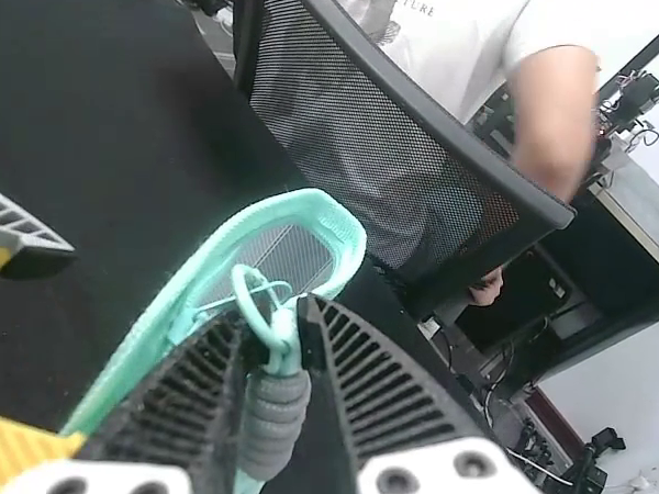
How big is the depth gap between point (200, 42) and point (457, 476) (centimetres)? 56.7 centimeters.
How big is the depth gap between point (614, 344) and point (152, 378) (centimetres)? 150.4 centimeters.
How big is the depth gap between point (345, 152) and point (74, 300) (centimetres)? 25.7 centimeters.
Would you say point (93, 250) lies more than 20 centimeters from where the camera is? (Y/N) Y.
Let me check the distance from point (74, 300) to point (152, 378). I need it in centimetres. 28.1 centimeters.
